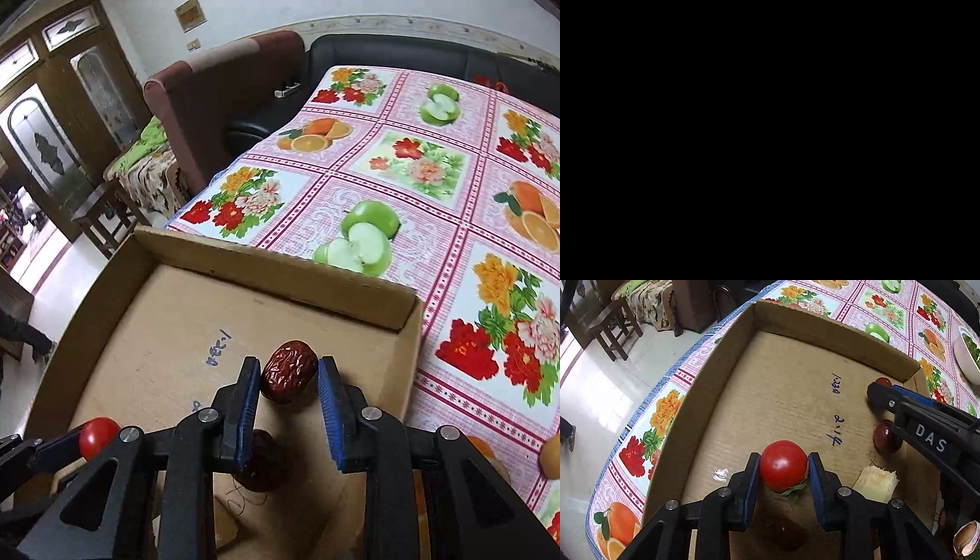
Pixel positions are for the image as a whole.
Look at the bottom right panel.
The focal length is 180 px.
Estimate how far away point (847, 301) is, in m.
0.242
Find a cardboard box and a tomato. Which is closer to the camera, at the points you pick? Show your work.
Cardboard box: pixel (822, 319), depth ≈ 15.7 cm
Tomato: pixel (784, 464), depth ≈ 10.3 cm
Compare the depths: 10.3 < 15.7
Answer: tomato
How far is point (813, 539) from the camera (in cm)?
10.8
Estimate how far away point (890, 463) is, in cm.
14.2
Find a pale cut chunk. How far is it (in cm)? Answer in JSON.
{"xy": [875, 484], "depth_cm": 10.6}
